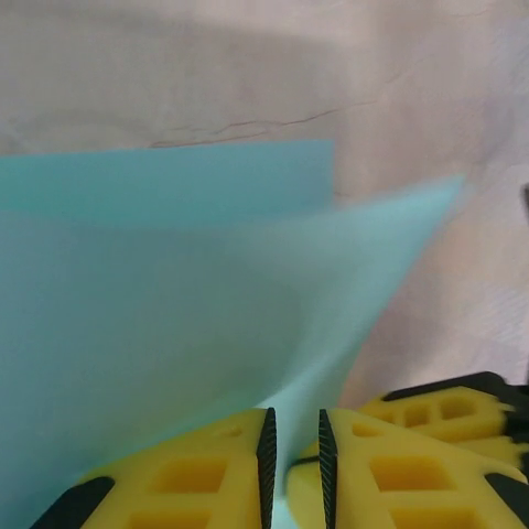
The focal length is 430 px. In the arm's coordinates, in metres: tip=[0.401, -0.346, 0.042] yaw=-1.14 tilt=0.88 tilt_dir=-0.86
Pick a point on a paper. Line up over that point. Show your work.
Paper: at (125, 324)
Going straight down, the gripper lands at: (236, 398)
Offset right in the image: about -0.026 m
Offset up in the image: about 0.027 m
Image right, in the arm's axes = (cos(yaw), sin(yaw)) = (cos(-1.14), sin(-1.14)) = (0.418, -0.909)
Image up, in the arm's axes = (-sin(yaw), cos(yaw)) = (0.909, 0.418)
Move = offset right * image right + offset up * image up = -0.026 * (0.418, -0.909) + 0.027 * (0.909, 0.418) = (0.014, 0.035) m
New position = tip + move = (0.401, -0.346) + (0.014, 0.035) = (0.415, -0.311) m
Distance to move = sqrt(0.014^2 + 0.035^2) = 0.038 m
Already lined up (within 0.02 m)? 0.038 >= 0.02, so no
